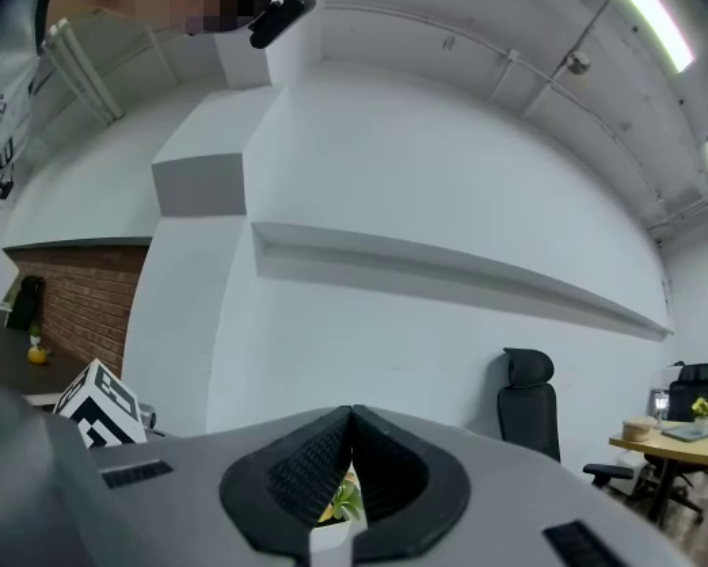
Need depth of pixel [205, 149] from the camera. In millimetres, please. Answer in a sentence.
The range from the camera to pixel [205, 149] is 544 millimetres.
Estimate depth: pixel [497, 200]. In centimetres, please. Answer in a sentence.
The distance between the lens and pixel [497, 200] is 84.4 centimetres.
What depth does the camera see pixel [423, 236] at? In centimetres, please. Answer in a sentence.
Pixel [423, 236] has a depth from the camera of 72.1 centimetres.
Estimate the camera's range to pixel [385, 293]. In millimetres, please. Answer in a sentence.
Pixel [385, 293] lies at roughly 807 millimetres from the camera.
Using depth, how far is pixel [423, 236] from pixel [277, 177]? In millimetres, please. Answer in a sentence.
The distance of pixel [423, 236] from pixel [277, 177] is about 605 millimetres.
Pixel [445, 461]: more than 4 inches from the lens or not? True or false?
false
